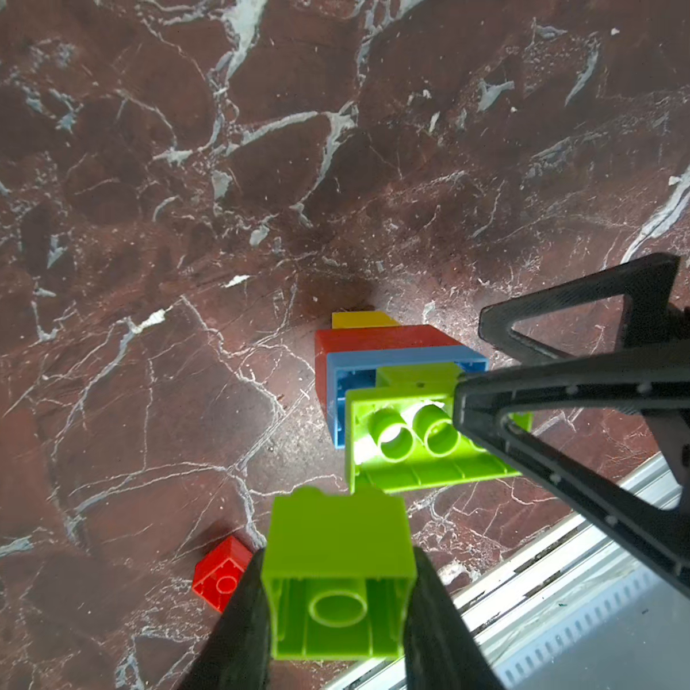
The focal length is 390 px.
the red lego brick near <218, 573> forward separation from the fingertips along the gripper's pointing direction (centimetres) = 10.0
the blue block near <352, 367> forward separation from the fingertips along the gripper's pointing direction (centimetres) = 6.6
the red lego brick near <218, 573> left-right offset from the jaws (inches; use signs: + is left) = +3.1
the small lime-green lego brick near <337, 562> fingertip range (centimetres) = 1.8
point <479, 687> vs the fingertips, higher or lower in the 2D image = lower
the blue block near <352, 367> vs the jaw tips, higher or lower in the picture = higher
